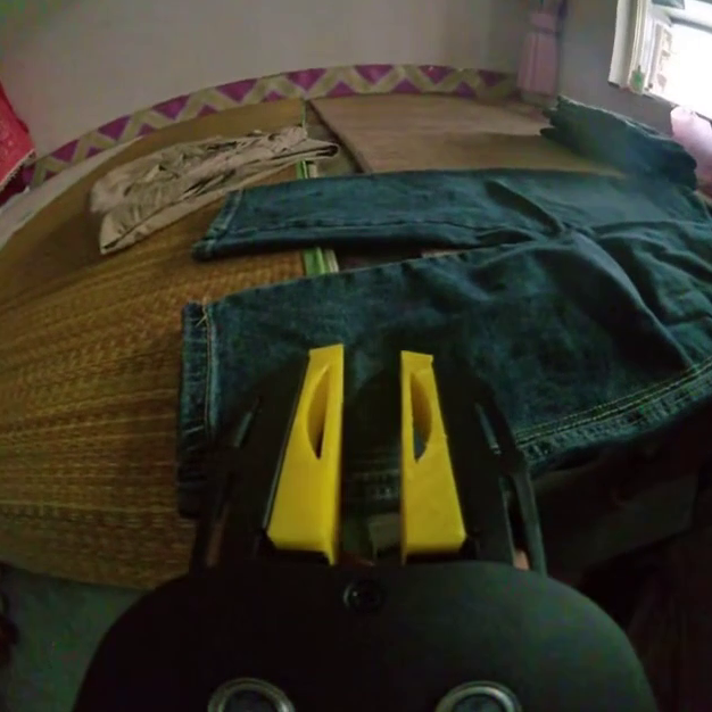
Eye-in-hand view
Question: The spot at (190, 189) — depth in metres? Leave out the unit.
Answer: 0.394

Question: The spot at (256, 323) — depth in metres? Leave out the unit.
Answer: 0.211

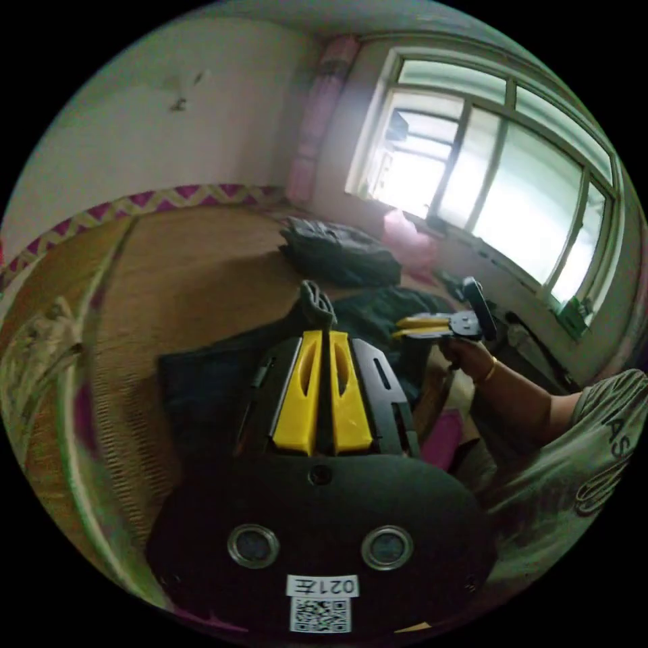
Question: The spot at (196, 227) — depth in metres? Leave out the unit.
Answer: 0.731

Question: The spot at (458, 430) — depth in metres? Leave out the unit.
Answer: 0.285

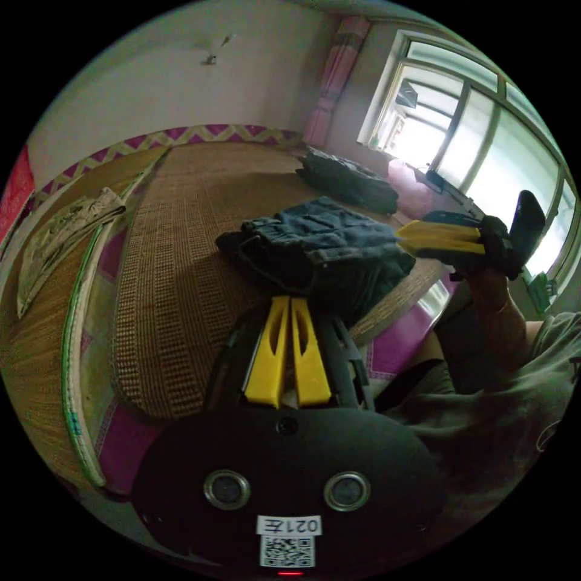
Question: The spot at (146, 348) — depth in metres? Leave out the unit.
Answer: 0.146

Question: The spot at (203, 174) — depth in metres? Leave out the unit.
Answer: 0.482

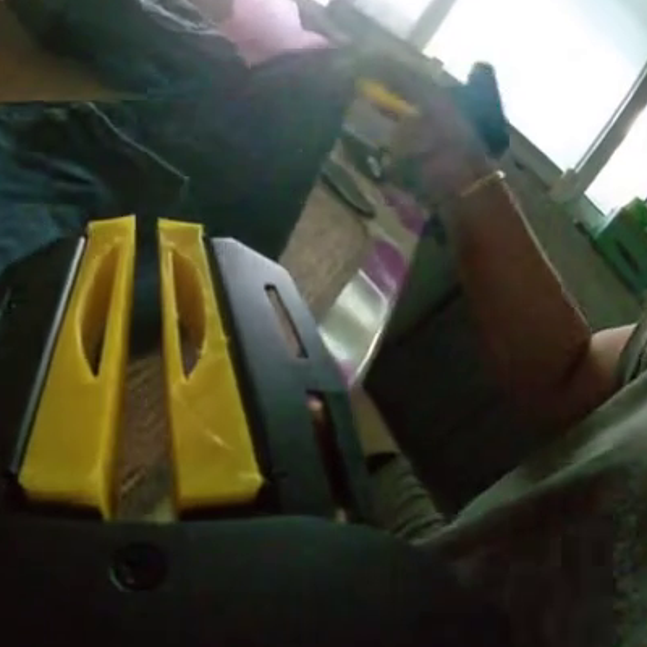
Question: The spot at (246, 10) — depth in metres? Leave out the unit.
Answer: 0.933

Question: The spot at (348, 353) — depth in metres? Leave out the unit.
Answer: 0.469

